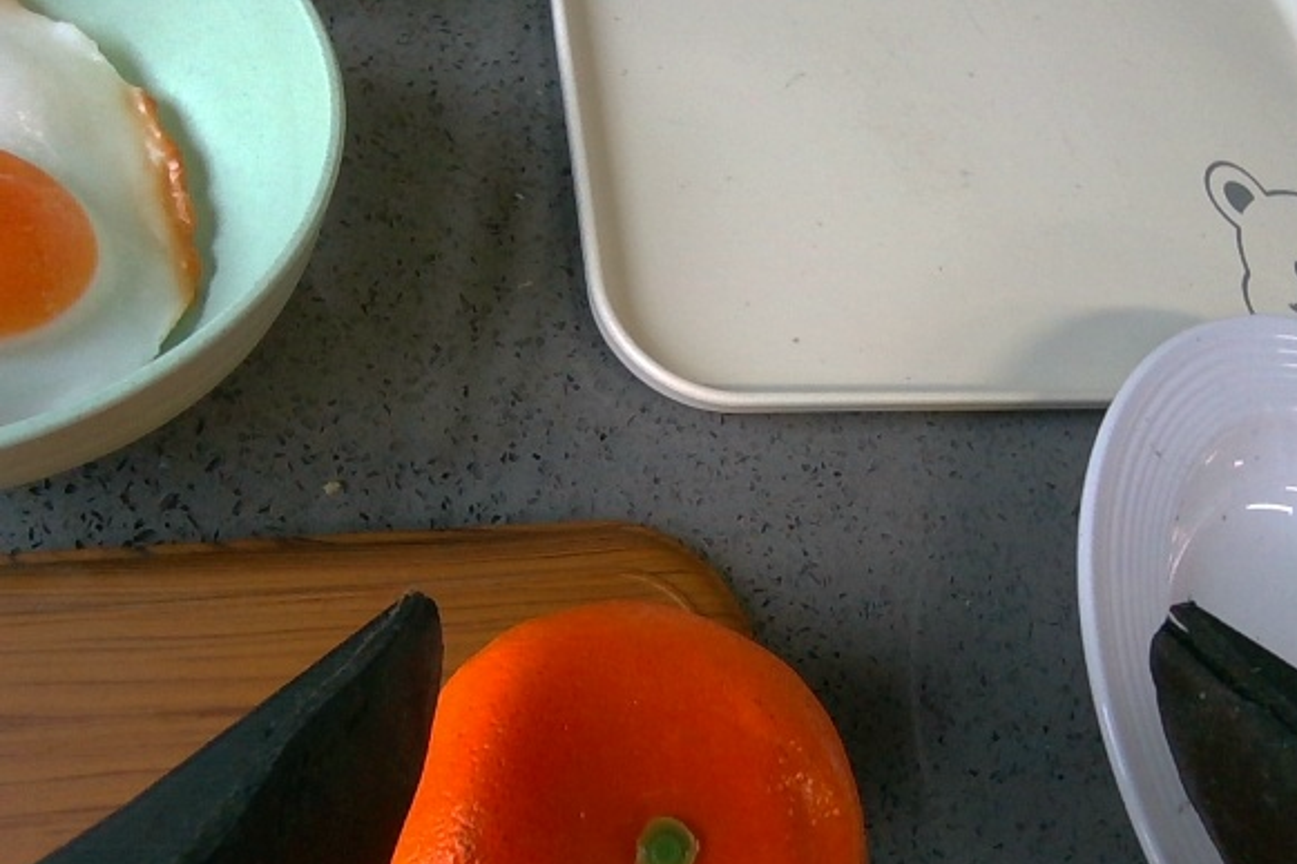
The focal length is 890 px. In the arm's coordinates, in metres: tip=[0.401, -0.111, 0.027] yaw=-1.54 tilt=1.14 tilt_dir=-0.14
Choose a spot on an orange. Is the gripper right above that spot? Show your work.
Orange: at (637, 793)
Where the gripper would land: (703, 691)
Offset right in the picture ≈ -0.008 m
Offset up in the picture ≈ -0.014 m
Picture right, in the arm's axes = (cos(yaw), sin(yaw)) = (cos(-1.54), sin(-1.54)) = (0.031, -1.000)
Picture up, in the arm's axes = (-sin(yaw), cos(yaw)) = (1.000, 0.031)
Move = offset right × picture right + offset up × picture up = -0.008 × (0.031, -1.000) + (-0.014) × (1.000, 0.031) = (-0.014, 0.008) m
New position = tip + move = (0.401, -0.111) + (-0.014, 0.008) = (0.387, -0.103) m
Distance to move = √((-0.014)² + 0.008²) = 0.016 m
Lined up (within 0.02 m)? 0.016 < 0.02, so yes
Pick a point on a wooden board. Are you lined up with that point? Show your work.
Wooden board: at (137, 650)
Where the gripper would land: (703, 691)
Offset right in the picture ≈ -0.079 m
Offset up in the picture ≈ 0.011 m
Picture right, in the arm's axes = (cos(yaw), sin(yaw)) = (cos(-1.54), sin(-1.54)) = (0.031, -1.000)
Picture up, in the arm's axes = (-sin(yaw), cos(yaw)) = (1.000, 0.031)
Move = offset right × picture right + offset up × picture up = -0.079 × (0.031, -1.000) + 0.011 × (1.000, 0.031) = (0.009, 0.079) m
New position = tip + move = (0.401, -0.111) + (0.009, 0.079) = (0.410, -0.032) m
Distance to move = √(0.009² + 0.079²) = 0.080 m
Lined up (within 0.02 m)? 0.080 ≥ 0.02, so no
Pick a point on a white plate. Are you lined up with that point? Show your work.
White plate: at (1257, 476)
Where the gripper would land: (703, 691)
Offset right in the picture ≈ 0.184 m
Offset up in the picture ≈ 0.096 m
Picture right, in the arm's axes = (cos(yaw), sin(yaw)) = (cos(-1.54), sin(-1.54)) = (0.031, -1.000)
Picture up, in the arm's axes = (-sin(yaw), cos(yaw)) = (1.000, 0.031)
Move = offset right × picture right + offset up × picture up = 0.184 × (0.031, -1.000) + 0.096 × (1.000, 0.031) = (0.102, -0.181) m
New position = tip + move = (0.401, -0.111) + (0.102, -0.181) = (0.503, -0.292) m
Distance to move = √(0.102² + (-0.181)²) = 0.208 m
Lined up (within 0.02 m)? 0.208 ≥ 0.02, so no
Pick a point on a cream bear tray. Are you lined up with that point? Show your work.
Cream bear tray: at (920, 148)
Where the gripper would land: (703, 691)
Offset right in the picture ≈ 0.085 m
Offset up in the picture ≈ 0.197 m
Picture right, in the arm's axes = (cos(yaw), sin(yaw)) = (cos(-1.54), sin(-1.54)) = (0.031, -1.000)
Picture up, in the arm's axes = (-sin(yaw), cos(yaw)) = (1.000, 0.031)
Move = offset right × picture right + offset up × picture up = 0.085 × (0.031, -1.000) + 0.197 × (1.000, 0.031) = (0.200, -0.079) m
New position = tip + move = (0.401, -0.111) + (0.200, -0.079) = (0.601, -0.190) m
Distance to move = √(0.200² + (-0.079)²) = 0.215 m
Lined up (within 0.02 m)? 0.215 ≥ 0.02, so no
